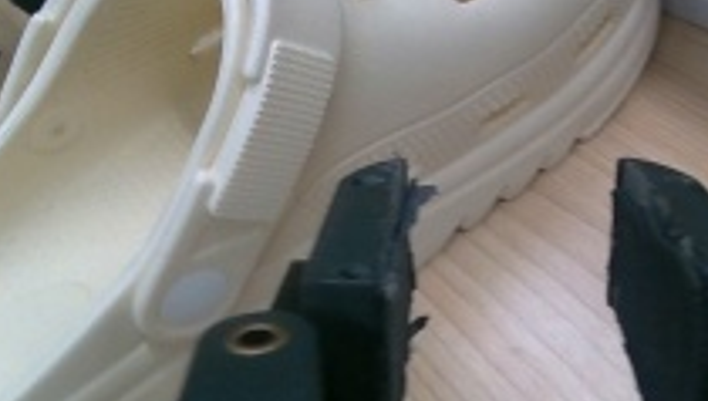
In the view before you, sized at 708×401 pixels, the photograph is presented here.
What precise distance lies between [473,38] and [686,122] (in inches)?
3.25

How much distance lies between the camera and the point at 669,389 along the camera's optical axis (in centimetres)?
8.1

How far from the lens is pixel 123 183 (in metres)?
0.214

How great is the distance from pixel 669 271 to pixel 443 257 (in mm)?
133

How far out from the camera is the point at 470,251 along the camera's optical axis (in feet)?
0.690

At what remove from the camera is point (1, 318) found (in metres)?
0.205

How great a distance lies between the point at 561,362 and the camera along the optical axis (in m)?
0.184

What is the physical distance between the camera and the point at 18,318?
20.4 cm

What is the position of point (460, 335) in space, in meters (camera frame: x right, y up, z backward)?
(0.029, -0.036, -0.197)

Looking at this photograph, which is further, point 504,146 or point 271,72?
point 504,146

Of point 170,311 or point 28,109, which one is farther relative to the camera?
point 28,109

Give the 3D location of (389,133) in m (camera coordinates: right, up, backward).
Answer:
(0.009, 0.016, -0.174)

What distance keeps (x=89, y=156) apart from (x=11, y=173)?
0.019m

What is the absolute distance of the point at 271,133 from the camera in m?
0.148

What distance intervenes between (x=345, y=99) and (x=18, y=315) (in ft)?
0.353

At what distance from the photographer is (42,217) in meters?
0.212

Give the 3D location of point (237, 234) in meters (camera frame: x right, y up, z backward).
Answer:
(-0.024, -0.007, -0.159)

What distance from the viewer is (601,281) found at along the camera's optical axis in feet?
0.631

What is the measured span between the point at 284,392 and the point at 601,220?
159mm

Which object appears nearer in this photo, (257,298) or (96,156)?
(257,298)

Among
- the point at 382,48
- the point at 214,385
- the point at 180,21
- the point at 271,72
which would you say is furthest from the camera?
the point at 180,21

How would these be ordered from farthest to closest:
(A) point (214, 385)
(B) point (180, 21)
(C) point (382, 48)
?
(B) point (180, 21) → (C) point (382, 48) → (A) point (214, 385)

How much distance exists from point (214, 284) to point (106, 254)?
57 mm
